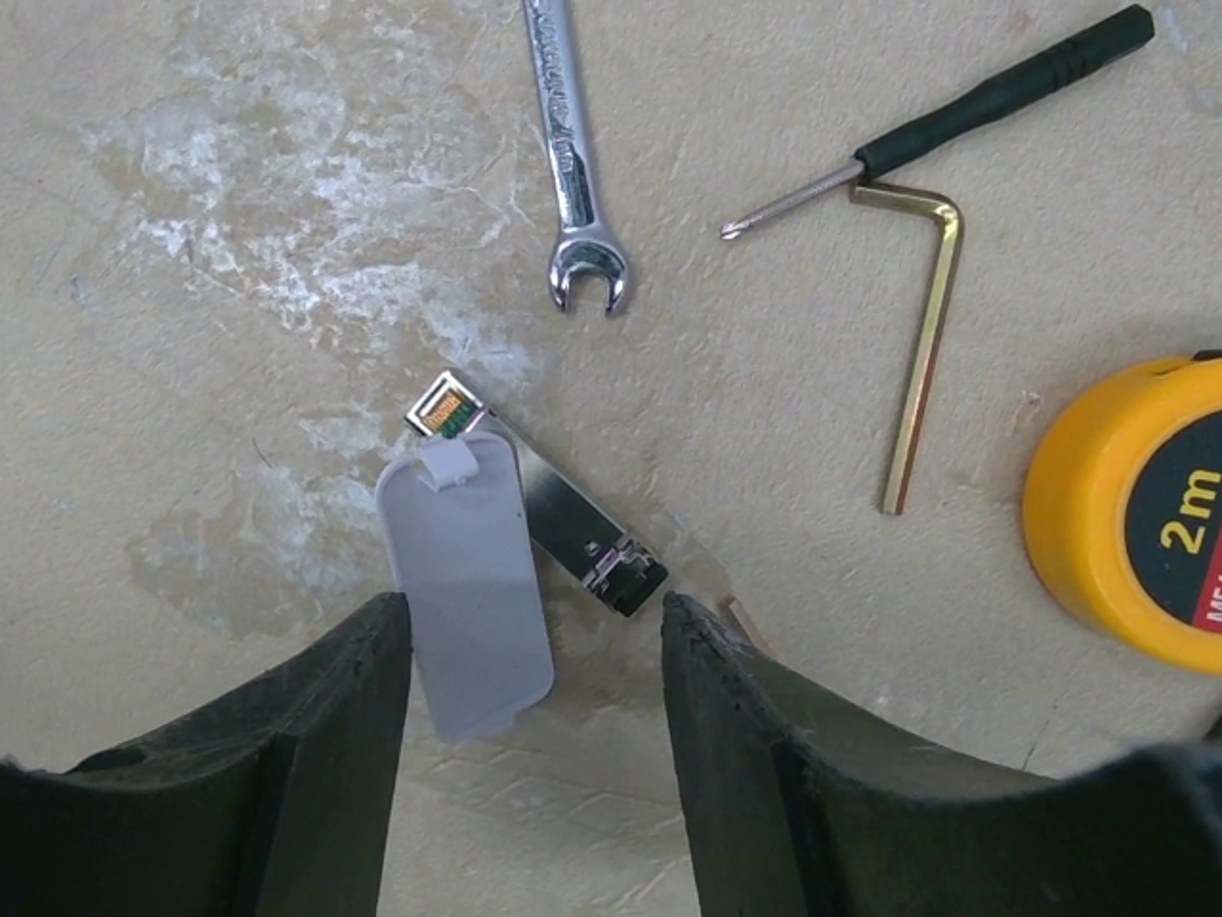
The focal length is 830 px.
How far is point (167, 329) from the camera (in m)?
0.169
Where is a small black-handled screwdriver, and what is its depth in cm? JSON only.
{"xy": [1089, 46], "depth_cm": 14.4}
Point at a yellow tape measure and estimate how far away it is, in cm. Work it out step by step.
Location: (1180, 511)
Opposite edges: (1181, 358), (1181, 663)
Apparent size = 663 - 358 = 305 px
Physical size ≈ 5.4 cm
Distance = focal length * physical size / apparent size = 830 * 5.4 / 305 = 14.7 cm
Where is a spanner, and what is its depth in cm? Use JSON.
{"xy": [583, 249], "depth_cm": 15.8}
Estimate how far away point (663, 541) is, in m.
0.169
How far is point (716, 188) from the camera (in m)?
0.158
